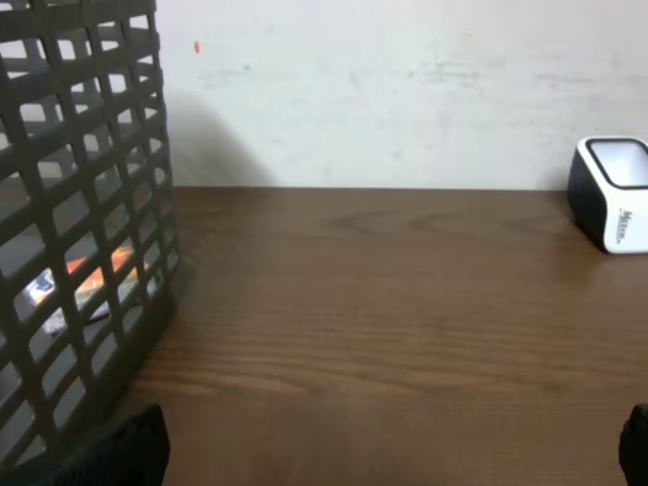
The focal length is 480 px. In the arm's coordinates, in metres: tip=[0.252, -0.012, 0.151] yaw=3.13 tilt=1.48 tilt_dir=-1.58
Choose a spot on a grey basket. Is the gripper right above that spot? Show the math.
Grey basket: pixel (48, 188)
Going straight down, the gripper lands: below the image
Error right in the image ≈ -0.151 m
Error up in the image ≈ 0.128 m
Image right, in the arm's axes = (cos(yaw), sin(yaw)) = (cos(3.13), sin(3.13)) = (-1.000, 0.012)
Image up, in the arm's axes = (-sin(yaw), cos(yaw)) = (-0.012, -1.000)
Move = error right × image right + error up × image up = -0.151 × (-1.000, 0.012) + 0.128 × (-0.012, -1.000) = (0.149, -0.130) m
Target = tip + move = (0.252, -0.012) + (0.149, -0.130) = (0.401, -0.142) m
Distance to move = √(0.149² + (-0.130)²) = 0.198 m
Lined up (within 0.02 m)? 0.198 ≥ 0.02, so no
